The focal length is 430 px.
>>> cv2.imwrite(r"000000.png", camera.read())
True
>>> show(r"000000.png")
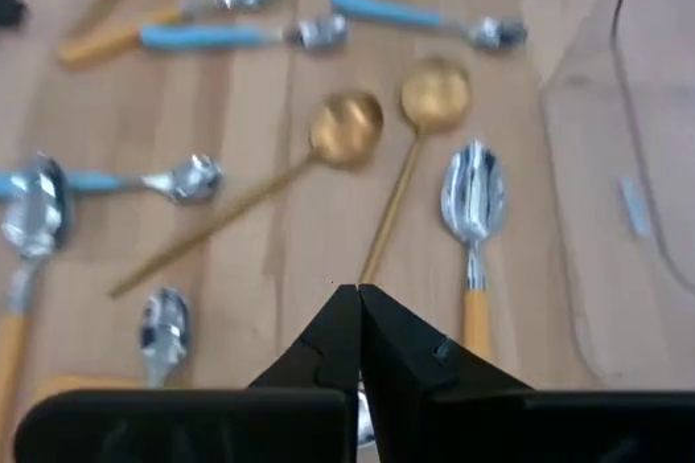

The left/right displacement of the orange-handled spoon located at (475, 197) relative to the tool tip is 0.09 metres right.
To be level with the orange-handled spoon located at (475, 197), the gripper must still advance 0.16 metres.
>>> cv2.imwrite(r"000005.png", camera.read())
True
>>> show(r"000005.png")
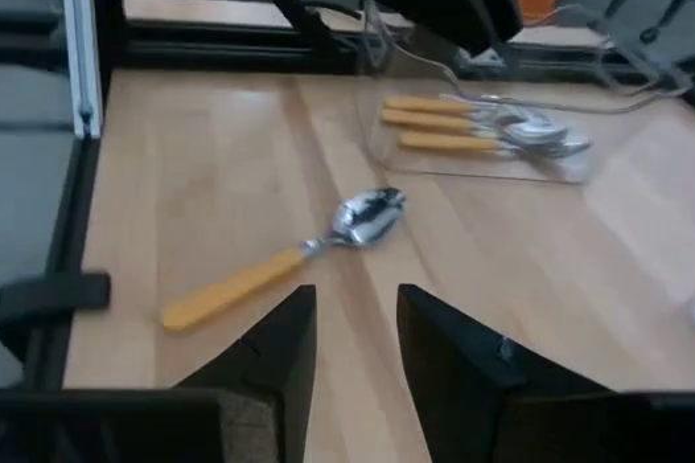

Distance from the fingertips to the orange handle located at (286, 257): 0.18 metres.
